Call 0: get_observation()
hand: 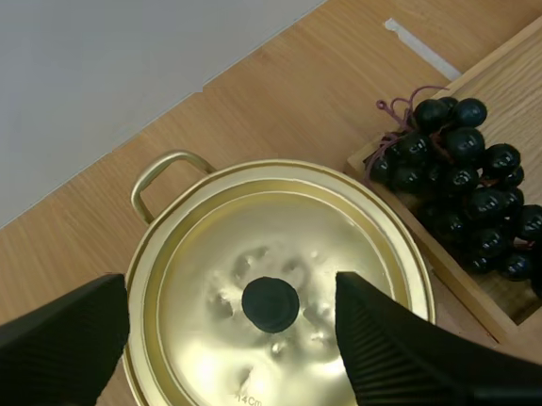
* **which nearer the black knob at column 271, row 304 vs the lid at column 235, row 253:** black knob
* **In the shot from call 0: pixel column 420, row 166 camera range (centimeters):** 23.8
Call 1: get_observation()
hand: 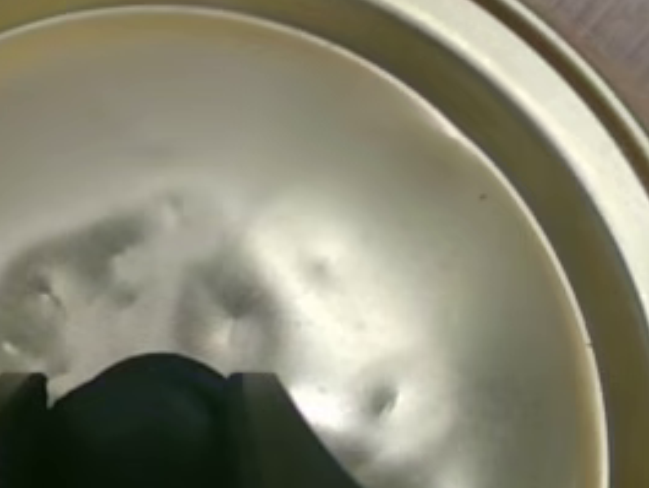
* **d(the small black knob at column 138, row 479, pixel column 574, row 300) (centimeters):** 7.1
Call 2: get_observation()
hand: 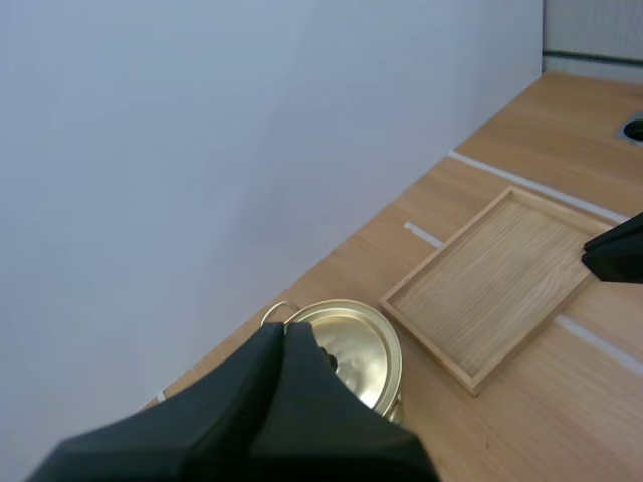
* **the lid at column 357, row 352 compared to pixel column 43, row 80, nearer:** pixel column 43, row 80
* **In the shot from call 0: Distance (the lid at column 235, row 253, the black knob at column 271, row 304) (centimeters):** 4.6
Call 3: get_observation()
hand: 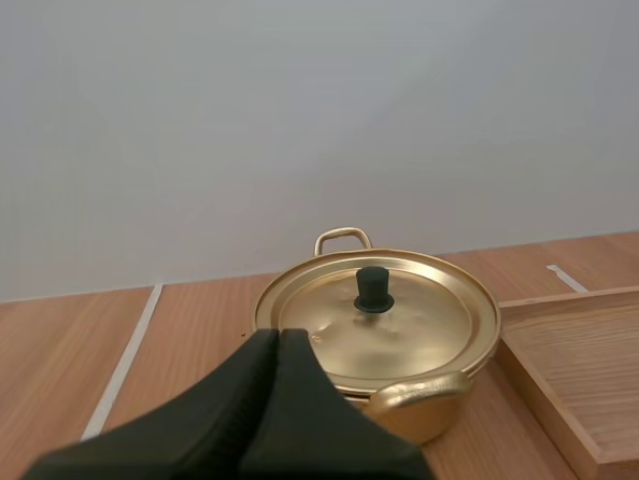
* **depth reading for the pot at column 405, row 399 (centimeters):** 19.6
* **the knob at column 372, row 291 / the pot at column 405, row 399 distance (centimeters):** 9.3
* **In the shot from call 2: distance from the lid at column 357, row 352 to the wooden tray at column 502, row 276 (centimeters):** 21.3
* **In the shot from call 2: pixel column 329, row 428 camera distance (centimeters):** 5.9
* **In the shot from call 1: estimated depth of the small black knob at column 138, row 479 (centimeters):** 11.7
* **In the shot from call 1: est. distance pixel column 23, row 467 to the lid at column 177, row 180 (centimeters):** 5.1
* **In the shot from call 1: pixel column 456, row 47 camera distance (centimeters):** 14.4
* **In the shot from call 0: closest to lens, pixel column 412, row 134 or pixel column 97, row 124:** pixel column 412, row 134
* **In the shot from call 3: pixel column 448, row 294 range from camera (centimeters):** 30.8
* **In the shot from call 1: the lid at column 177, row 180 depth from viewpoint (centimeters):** 14.5
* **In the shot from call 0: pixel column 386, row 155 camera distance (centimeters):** 24.8
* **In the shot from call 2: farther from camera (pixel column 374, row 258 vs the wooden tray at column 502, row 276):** pixel column 374, row 258
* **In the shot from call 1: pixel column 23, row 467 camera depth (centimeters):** 11.1
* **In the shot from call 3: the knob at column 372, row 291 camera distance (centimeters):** 27.9
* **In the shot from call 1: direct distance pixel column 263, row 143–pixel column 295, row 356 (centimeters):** 3.3
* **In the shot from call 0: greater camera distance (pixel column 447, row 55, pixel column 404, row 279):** pixel column 447, row 55
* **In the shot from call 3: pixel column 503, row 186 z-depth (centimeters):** 48.3
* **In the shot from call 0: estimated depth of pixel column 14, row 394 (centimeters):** 6.6
